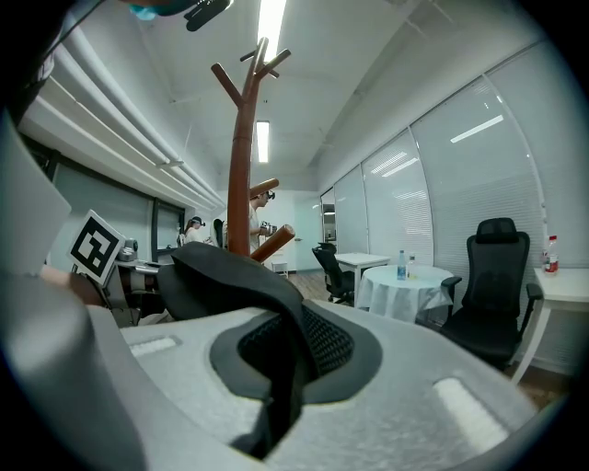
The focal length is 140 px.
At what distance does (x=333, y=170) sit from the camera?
129.14 inches

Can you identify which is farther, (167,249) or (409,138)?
(167,249)

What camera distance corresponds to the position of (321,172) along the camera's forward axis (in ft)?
13.066

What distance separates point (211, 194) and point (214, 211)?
1177mm

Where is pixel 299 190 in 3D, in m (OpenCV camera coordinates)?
(0.083, -1.291, 4.225)

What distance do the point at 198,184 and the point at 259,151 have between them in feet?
4.336

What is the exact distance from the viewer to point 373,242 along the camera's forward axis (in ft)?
6.807

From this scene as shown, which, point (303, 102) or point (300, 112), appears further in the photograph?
point (300, 112)

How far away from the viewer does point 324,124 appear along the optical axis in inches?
99.44

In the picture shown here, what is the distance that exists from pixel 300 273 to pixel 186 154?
4.081 m

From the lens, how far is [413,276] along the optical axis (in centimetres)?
94.0

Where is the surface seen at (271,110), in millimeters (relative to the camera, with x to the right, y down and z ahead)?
(-483, -2270, 2089)

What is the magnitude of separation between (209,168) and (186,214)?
1.363 metres

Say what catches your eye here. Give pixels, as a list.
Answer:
- black chair [493, 285]

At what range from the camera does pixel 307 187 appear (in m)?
4.308

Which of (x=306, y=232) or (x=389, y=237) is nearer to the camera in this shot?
(x=389, y=237)

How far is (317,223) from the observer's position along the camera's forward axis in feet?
14.045

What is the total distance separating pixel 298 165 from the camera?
4.257m
